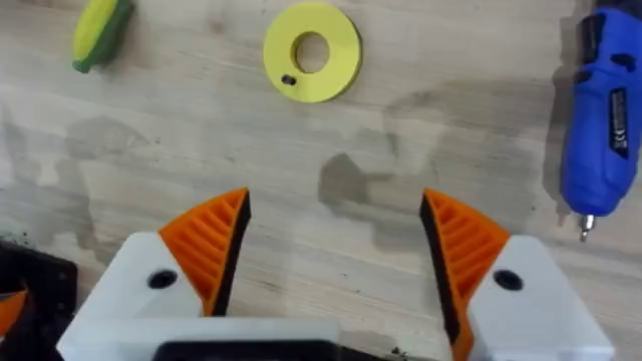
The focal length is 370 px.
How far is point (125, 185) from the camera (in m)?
0.414
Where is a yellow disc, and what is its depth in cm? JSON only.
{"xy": [315, 18], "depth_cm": 32.6}
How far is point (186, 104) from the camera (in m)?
0.383
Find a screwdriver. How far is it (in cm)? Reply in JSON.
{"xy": [603, 140], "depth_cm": 27.5}
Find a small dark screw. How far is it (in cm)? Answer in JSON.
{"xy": [288, 80], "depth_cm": 33.7}
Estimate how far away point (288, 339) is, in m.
0.110
